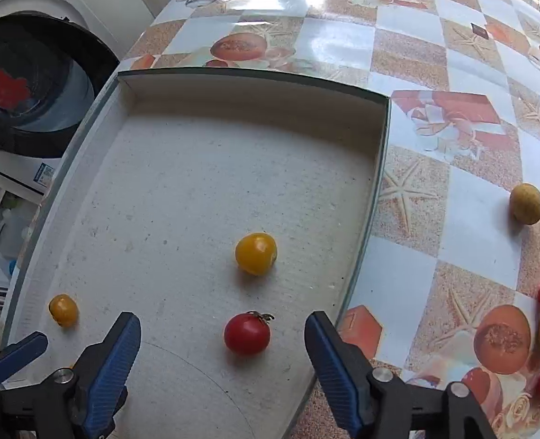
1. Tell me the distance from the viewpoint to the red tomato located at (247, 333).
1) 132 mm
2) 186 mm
1
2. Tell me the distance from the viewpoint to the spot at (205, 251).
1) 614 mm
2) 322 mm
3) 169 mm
3
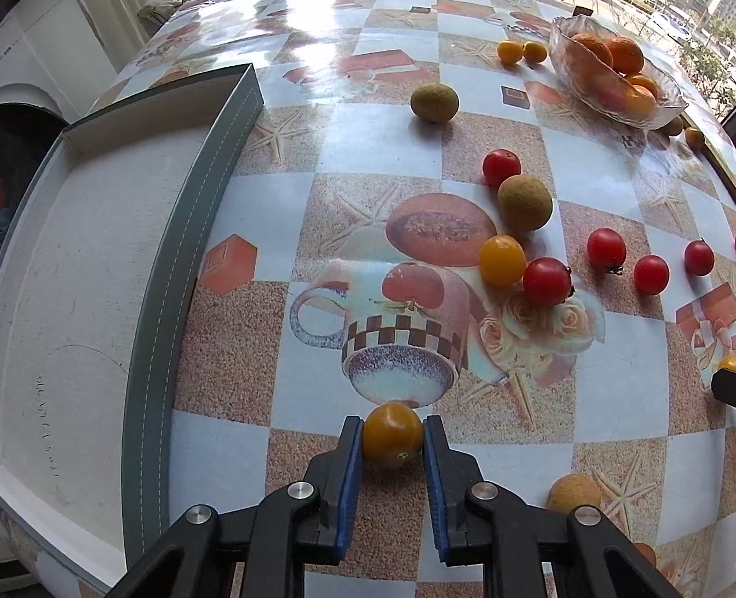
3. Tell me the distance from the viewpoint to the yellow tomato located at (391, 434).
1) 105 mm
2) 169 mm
1
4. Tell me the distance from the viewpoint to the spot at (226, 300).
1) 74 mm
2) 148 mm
2
